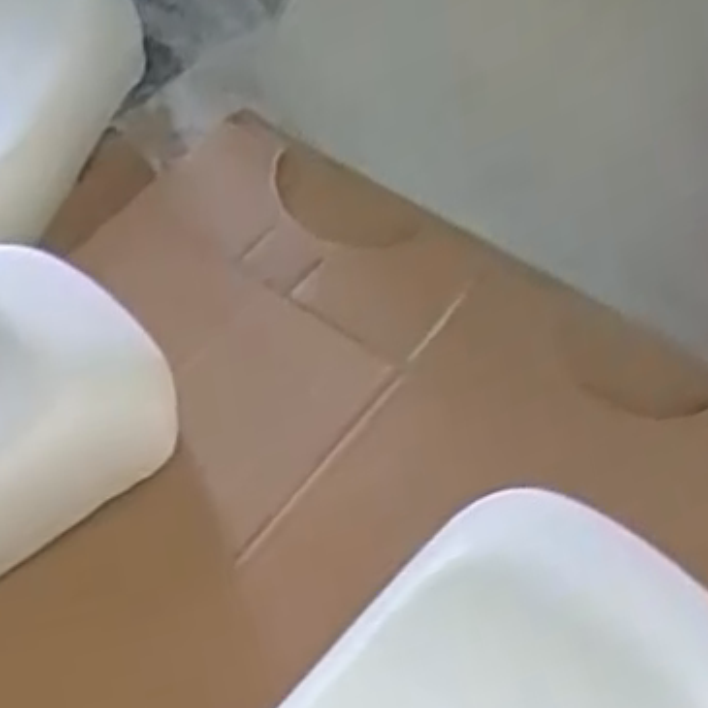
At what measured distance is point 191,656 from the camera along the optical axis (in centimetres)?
69.3

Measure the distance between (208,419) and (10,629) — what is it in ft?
0.644

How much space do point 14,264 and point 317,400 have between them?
0.725 feet

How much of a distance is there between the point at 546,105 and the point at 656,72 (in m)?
0.088

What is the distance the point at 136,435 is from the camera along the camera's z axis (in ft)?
2.365

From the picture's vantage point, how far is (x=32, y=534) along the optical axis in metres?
0.687

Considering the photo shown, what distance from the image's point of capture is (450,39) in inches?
41.34

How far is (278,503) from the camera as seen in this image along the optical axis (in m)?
0.774

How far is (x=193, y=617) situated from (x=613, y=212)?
1.529 feet

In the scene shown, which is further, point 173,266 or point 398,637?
point 173,266

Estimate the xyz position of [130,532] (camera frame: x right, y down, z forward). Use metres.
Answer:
(-0.135, 0.108, 0.728)

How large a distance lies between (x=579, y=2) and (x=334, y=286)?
0.321m

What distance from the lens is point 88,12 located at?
0.923 meters

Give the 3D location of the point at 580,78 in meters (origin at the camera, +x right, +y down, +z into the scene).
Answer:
(0.168, -0.206, 0.989)

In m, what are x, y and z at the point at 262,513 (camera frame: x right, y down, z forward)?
(-0.058, 0.100, 0.766)

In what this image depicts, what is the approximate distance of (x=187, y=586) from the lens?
0.715 metres

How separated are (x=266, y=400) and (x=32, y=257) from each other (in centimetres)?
18.3

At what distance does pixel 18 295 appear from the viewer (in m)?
0.720

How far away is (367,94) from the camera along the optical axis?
1065 millimetres
